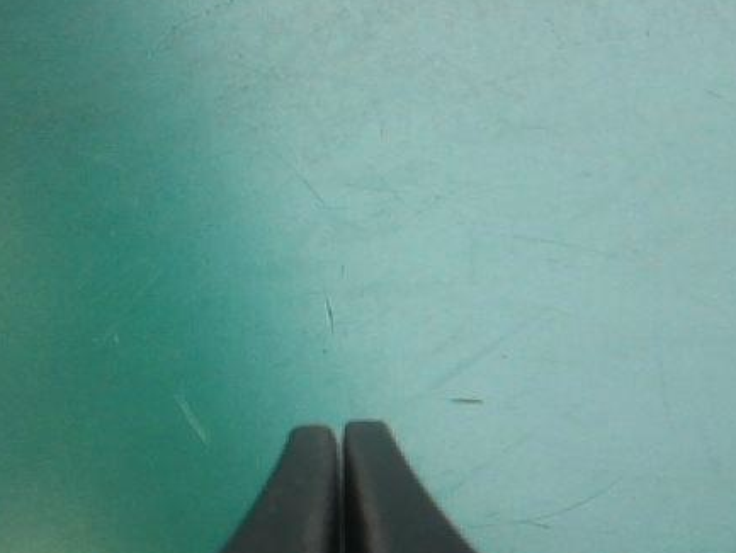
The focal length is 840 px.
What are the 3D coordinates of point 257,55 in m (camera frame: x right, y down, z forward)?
(-0.039, -0.078, 0.292)

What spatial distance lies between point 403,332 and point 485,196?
2.11 inches

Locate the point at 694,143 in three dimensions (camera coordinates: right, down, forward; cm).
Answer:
(10.8, -4.4, 28.6)

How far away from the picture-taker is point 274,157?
11.16 inches

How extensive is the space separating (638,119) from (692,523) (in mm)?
130

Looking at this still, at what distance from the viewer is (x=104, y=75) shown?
29.0 cm

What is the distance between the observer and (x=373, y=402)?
10.40 inches

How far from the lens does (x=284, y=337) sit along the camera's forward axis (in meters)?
0.269

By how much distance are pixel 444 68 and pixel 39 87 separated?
14.1 centimetres

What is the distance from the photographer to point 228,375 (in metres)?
0.266

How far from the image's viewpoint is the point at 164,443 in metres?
0.260

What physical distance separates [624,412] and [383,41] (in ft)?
0.483

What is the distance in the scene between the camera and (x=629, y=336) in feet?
0.886

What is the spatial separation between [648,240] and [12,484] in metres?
0.215

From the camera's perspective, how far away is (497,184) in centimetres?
28.2

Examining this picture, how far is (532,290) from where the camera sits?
273 millimetres

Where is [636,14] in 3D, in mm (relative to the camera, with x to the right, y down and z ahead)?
(93, -91, 297)

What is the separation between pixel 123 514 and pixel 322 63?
0.533 ft
